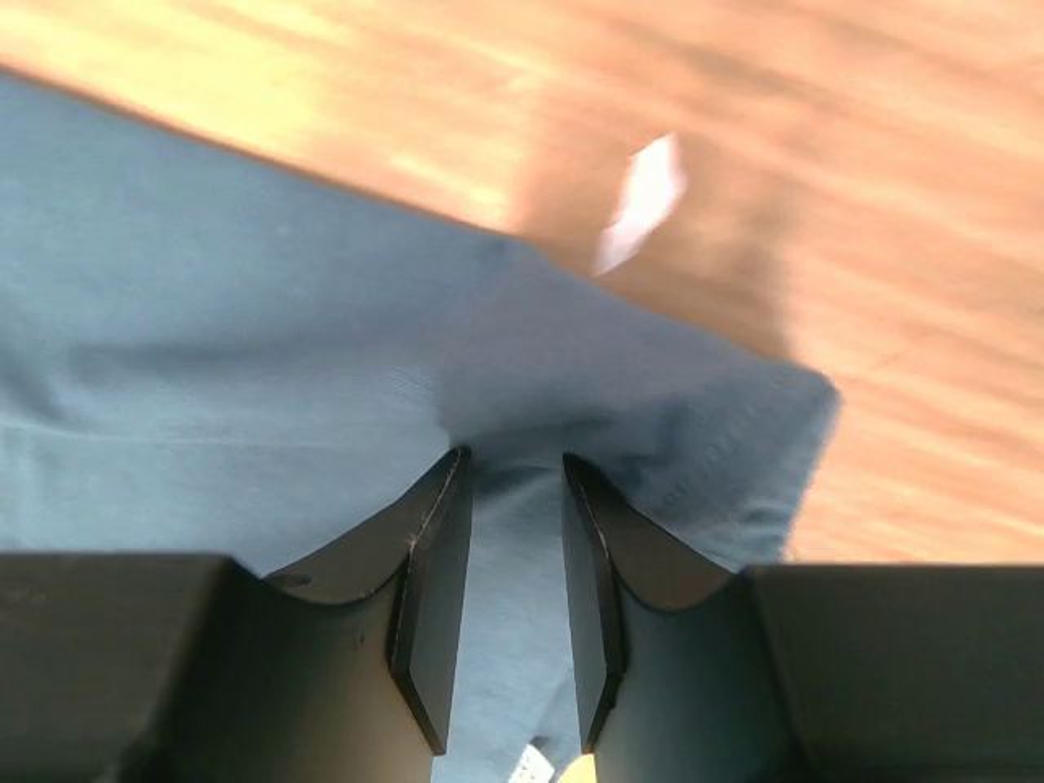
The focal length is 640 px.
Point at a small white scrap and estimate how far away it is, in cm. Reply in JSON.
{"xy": [654, 183], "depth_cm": 13.3}
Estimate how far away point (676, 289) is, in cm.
13.9
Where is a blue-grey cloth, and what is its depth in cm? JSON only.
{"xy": [248, 346], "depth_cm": 15.1}
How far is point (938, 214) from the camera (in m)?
0.128
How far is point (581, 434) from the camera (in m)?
0.147
